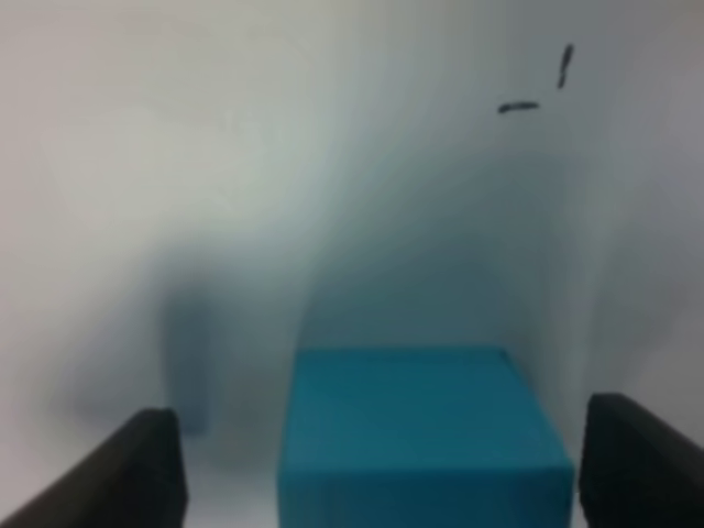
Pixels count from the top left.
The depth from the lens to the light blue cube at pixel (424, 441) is 103 millimetres.
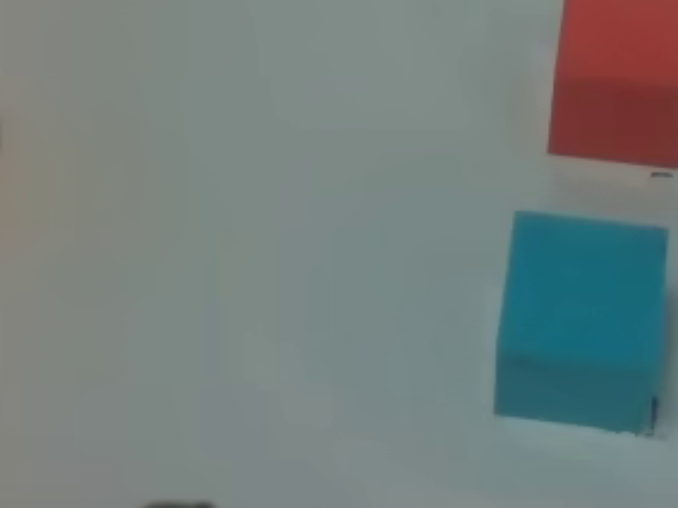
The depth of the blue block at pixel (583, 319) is 365 millimetres.
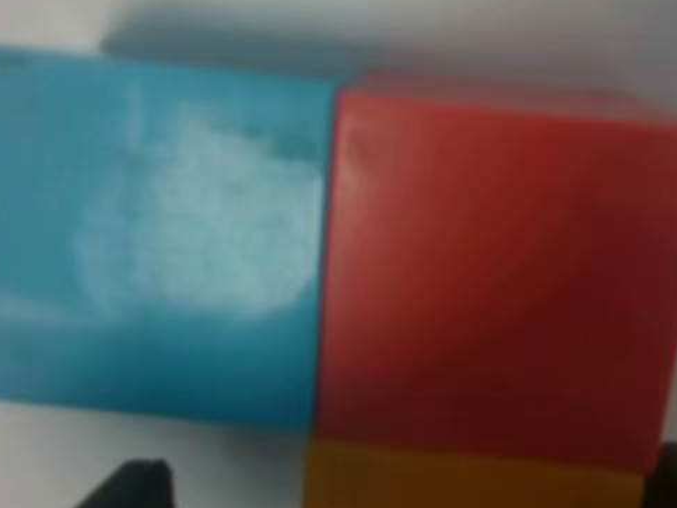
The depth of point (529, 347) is 94 millimetres.
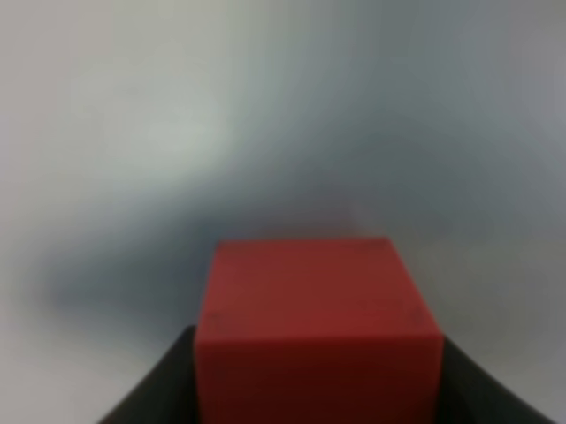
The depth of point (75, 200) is 142 millimetres.
